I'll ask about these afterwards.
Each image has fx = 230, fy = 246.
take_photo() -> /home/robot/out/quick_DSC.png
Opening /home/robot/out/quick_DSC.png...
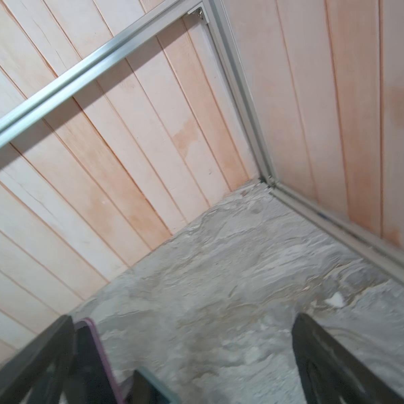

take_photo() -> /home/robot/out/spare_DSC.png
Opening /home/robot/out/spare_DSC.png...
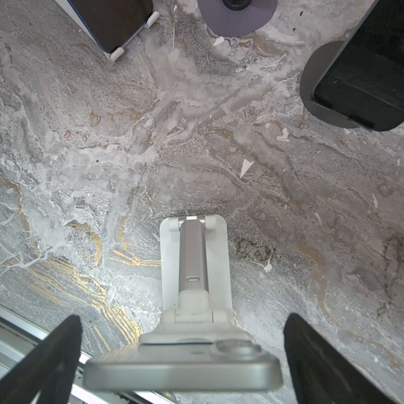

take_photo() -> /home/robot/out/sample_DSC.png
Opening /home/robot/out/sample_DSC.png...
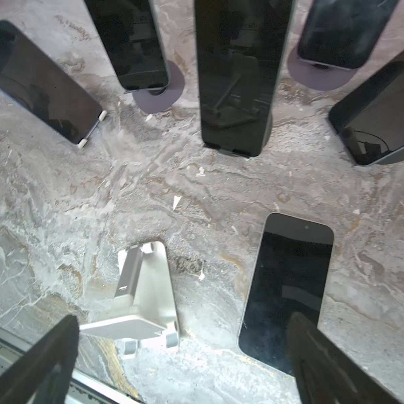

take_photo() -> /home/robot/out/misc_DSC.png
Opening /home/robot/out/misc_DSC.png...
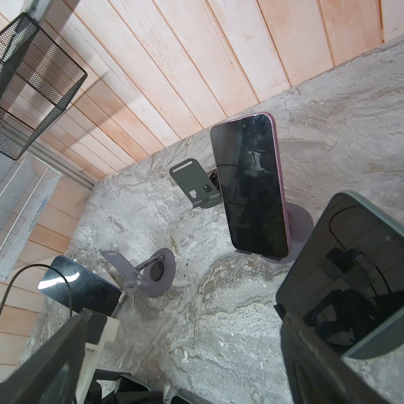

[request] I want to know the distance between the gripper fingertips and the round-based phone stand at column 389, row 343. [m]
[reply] 0.219
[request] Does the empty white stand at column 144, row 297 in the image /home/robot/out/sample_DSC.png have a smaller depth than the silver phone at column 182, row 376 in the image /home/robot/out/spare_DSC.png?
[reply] No.
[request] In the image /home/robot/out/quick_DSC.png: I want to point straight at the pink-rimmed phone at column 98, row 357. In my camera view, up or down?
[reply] down
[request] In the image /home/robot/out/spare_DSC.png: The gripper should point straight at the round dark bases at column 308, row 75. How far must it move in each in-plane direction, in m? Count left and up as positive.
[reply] [-0.133, 0.088]
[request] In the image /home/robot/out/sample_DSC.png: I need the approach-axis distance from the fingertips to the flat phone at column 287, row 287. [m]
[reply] 0.111
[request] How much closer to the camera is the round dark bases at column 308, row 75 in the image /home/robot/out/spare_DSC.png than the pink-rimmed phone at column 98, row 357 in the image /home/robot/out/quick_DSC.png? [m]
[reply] 0.048
